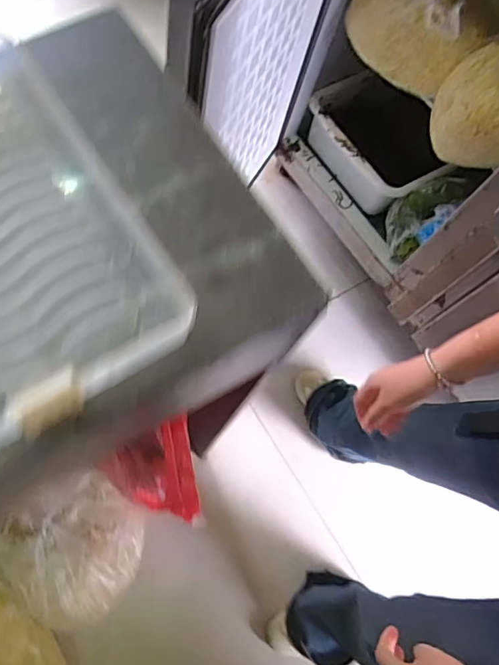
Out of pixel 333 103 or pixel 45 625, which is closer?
pixel 45 625

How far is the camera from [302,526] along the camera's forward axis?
1129 mm

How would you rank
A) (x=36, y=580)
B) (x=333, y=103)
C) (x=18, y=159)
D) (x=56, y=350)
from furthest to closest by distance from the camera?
1. (x=333, y=103)
2. (x=36, y=580)
3. (x=18, y=159)
4. (x=56, y=350)

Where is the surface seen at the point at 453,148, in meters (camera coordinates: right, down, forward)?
(0.346, -0.329, 0.957)

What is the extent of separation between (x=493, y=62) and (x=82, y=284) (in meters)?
0.863

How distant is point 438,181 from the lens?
1.190 metres

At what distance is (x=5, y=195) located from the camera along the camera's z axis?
336 millimetres

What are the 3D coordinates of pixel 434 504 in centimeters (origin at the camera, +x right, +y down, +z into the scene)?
(40.2, 40.8, 116.0)

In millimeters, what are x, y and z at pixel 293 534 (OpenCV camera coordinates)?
(83, 489, 1118)

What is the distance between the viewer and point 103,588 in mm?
796

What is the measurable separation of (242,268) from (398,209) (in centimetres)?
94.2

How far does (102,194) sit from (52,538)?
2.318 ft

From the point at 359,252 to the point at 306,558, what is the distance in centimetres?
77.1

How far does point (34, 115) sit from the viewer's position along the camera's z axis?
0.356 meters

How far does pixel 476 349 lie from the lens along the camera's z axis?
0.514 m

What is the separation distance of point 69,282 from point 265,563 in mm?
960

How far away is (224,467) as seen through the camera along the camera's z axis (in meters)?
1.149

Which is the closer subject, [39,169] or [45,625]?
[39,169]

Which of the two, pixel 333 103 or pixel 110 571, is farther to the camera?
pixel 333 103

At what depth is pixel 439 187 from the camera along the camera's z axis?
46.87 inches

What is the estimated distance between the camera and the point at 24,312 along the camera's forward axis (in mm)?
304

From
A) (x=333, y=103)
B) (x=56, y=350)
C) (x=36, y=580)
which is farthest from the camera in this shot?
(x=333, y=103)

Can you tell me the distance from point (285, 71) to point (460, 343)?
2.644 ft
